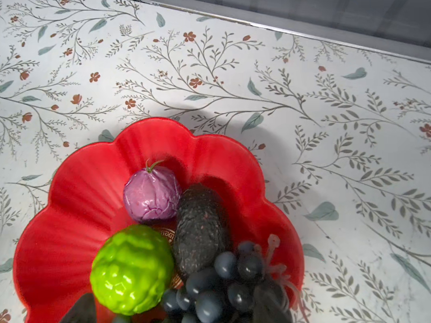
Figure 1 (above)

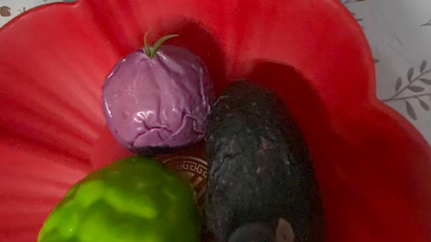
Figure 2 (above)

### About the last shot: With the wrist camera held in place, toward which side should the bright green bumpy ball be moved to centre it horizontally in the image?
right

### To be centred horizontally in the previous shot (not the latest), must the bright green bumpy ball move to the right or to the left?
right

